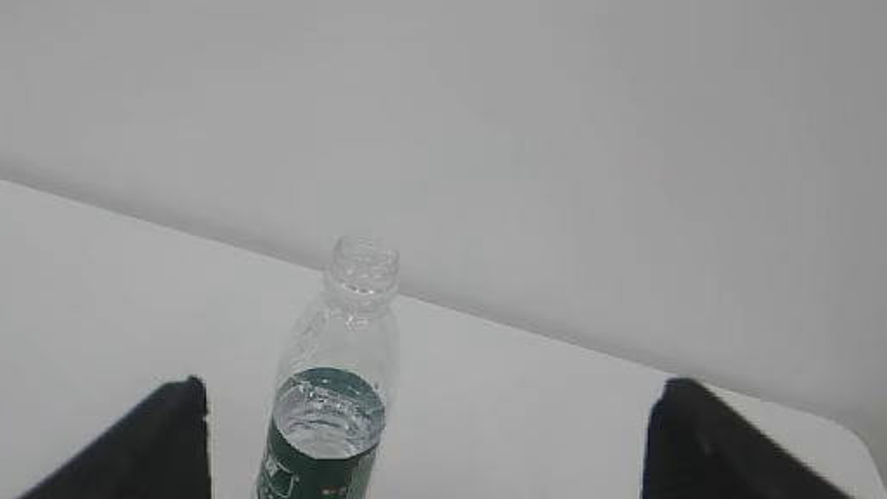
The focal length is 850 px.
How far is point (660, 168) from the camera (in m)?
0.592
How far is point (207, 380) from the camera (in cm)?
52.8
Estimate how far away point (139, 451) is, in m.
0.095
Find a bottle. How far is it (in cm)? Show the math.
Pixel: (336, 368)
Endpoints: (276, 391), (385, 414)
Apparent span = sqrt((385 - 276)^2 + (414 - 391)^2) = 111 px
Actual span: about 5.2 cm
Distance from the camera = focal length * actual span / apparent span = 850 * 5.2 / 111 = 39.8 cm
